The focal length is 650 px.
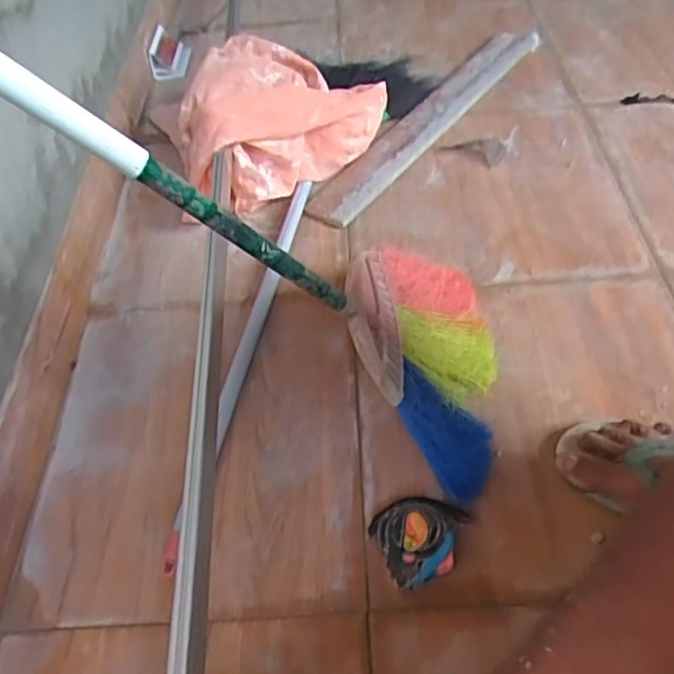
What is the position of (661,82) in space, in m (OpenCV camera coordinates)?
(0.573, -0.450, 1.158)

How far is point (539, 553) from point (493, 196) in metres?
0.529

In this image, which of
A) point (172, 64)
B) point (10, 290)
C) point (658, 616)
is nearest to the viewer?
point (658, 616)

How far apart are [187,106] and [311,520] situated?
63.0 centimetres

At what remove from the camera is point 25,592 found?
0.630 m

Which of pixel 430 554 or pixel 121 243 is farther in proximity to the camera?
pixel 121 243

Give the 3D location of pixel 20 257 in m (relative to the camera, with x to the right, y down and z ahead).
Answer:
(-0.349, -0.088, 0.722)

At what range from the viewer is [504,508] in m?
0.640

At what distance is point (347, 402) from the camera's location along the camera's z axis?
2.423 ft

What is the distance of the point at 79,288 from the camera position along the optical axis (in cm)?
84.0

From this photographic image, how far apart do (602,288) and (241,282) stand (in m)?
0.455

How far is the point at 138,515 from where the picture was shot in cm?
66.9

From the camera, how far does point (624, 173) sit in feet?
3.204

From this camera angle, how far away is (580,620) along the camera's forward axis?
1.073 ft

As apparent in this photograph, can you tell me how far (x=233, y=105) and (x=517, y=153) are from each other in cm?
43.2

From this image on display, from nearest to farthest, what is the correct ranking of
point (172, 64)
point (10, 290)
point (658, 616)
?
point (658, 616) → point (10, 290) → point (172, 64)

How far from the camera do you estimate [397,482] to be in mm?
660

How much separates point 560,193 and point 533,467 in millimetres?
464

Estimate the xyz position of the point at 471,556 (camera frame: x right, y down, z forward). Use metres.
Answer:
(0.125, 0.205, 0.609)

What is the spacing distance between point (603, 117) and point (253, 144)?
56.4 centimetres

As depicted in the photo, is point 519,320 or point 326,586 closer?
point 326,586

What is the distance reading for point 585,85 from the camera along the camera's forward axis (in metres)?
1.095

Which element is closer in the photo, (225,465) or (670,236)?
(225,465)
